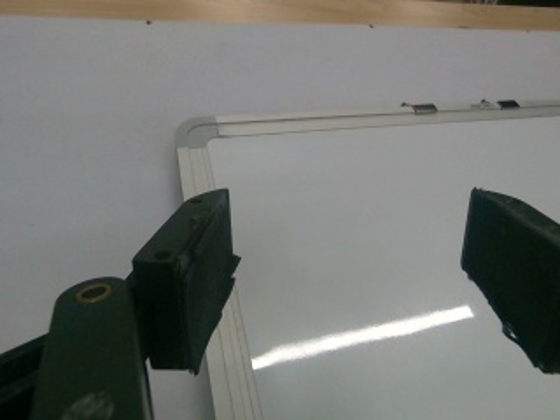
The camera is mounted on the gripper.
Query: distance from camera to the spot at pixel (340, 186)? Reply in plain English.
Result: I'd say 22.3 cm.
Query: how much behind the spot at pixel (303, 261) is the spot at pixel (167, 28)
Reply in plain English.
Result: That's about 11.9 cm.
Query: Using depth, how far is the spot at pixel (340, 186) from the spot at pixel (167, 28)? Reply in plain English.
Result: They're about 20.1 cm apart.
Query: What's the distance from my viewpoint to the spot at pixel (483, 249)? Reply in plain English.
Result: It's 9.3 cm away.
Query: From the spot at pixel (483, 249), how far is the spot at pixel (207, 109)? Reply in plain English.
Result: About 20.7 cm, straight-line.
